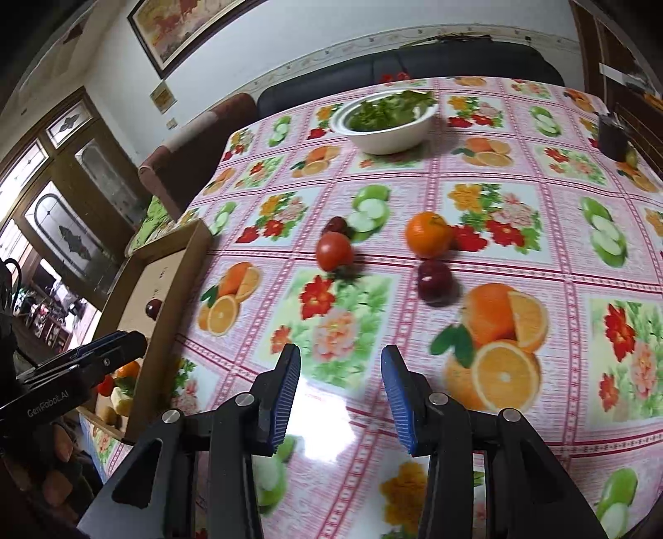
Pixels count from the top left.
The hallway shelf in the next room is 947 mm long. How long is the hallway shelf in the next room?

947 mm

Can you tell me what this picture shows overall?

A table with a patterned fruit-and-flower tablecloth holds a bowl of greens, some loose produce and an open cardboard box, with my black gripper jaws in front and a door and dark seating behind.

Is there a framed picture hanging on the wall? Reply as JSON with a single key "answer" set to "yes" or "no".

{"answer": "yes"}

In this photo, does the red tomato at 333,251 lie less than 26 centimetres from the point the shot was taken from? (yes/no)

yes

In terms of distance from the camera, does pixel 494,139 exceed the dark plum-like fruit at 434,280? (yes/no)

yes

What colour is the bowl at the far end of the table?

White

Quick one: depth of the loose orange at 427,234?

Depth: 17.1 centimetres.

